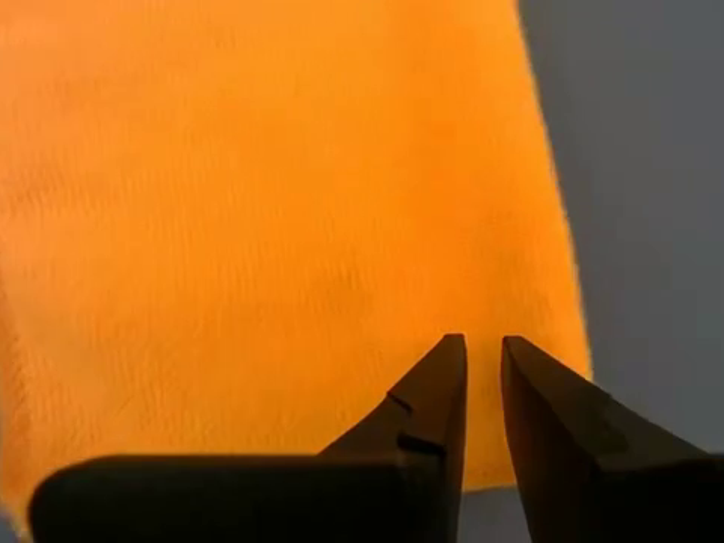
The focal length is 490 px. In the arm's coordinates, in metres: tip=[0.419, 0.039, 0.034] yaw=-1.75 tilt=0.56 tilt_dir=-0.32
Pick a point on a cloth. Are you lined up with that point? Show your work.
Cloth: pixel (266, 205)
Spot straight below the gripper: (468, 358)
Offset right in the image ≈ -0.054 m
Offset up in the image ≈ 0.040 m
Image right, in the arm's axes = (cos(yaw), sin(yaw)) = (cos(-1.75), sin(-1.75)) = (-0.178, -0.984)
Image up, in the arm's axes = (-sin(yaw), cos(yaw)) = (0.984, -0.178)
Move = offset right × image right + offset up × image up = -0.054 × (-0.178, -0.984) + 0.040 × (0.984, -0.178) = (0.049, 0.046) m
Target = tip + move = (0.419, 0.039) + (0.049, 0.046) = (0.468, 0.085) m
Distance to move = √(0.049² + 0.046²) = 0.067 m
Lined up (within 0.02 m)? 0.067 ≥ 0.02, so no
